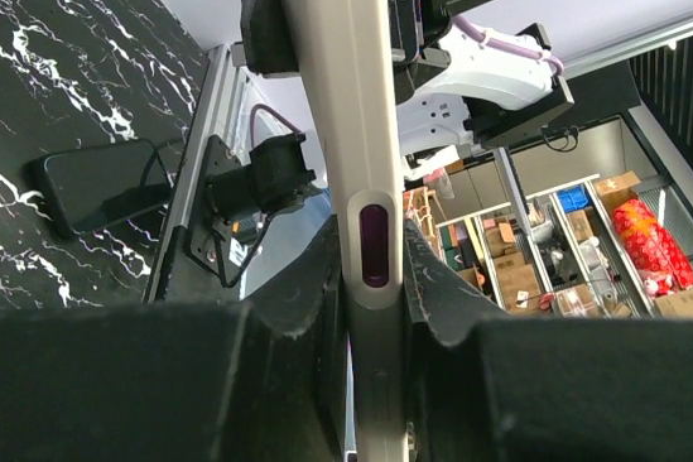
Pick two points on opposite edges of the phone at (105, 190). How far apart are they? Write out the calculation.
True span ≈ 7.6 cm
Edges: (91, 147), (116, 222)
Span in the image = √((116 − 91)² + (222 − 147)²) = 79 px
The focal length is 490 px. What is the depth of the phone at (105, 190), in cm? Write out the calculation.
Distance = focal length × true span ÷ span in the image = 490 × 7.6 ÷ 79 = 47.1 cm
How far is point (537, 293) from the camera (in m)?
3.80
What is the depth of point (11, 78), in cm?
40.9
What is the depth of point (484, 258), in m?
4.07
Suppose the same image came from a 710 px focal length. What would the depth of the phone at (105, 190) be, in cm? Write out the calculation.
Distance = focal length × true span ÷ span in the image = 710 × 7.6 ÷ 79 = 68.3 cm
